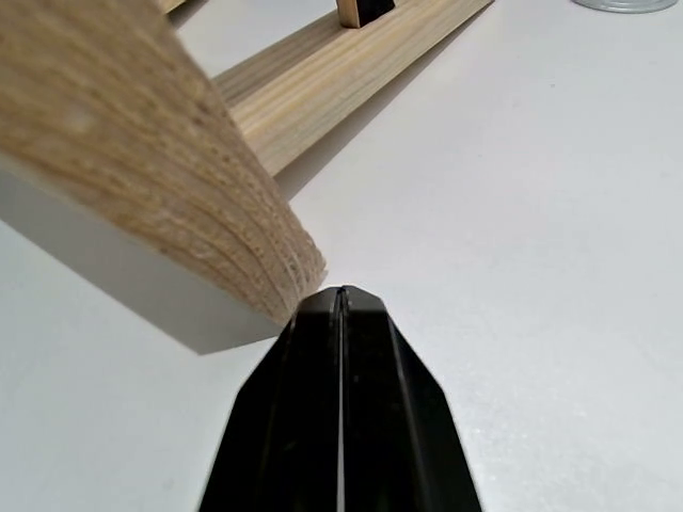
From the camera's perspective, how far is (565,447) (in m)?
0.075

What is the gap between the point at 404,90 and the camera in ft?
0.503

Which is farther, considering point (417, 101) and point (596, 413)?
point (417, 101)

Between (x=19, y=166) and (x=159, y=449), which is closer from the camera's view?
(x=19, y=166)

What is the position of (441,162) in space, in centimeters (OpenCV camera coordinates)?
(3.9, -4.4, 12.6)

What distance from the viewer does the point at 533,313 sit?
92 millimetres

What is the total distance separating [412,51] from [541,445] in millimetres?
152

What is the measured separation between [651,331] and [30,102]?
0.440ft

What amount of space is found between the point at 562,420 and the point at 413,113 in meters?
0.127

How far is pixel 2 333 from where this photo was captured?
0.117 metres

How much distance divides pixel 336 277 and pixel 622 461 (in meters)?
0.085

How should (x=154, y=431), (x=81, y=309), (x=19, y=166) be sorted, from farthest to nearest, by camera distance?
(x=81, y=309) → (x=154, y=431) → (x=19, y=166)

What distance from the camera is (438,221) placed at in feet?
0.370

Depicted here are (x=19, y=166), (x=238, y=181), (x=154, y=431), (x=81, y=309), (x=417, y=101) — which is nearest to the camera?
(x=19, y=166)

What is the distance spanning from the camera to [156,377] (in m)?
0.098

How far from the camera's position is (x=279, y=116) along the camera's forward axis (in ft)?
0.344

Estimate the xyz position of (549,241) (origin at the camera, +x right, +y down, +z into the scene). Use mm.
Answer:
(66, -10, 103)

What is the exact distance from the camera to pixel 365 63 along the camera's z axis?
0.119 m

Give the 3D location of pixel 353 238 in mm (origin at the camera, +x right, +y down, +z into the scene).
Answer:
(4, -13, 115)

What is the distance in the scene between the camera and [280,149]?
0.354 ft

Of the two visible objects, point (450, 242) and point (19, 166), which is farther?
point (450, 242)

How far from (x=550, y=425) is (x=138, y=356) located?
118mm
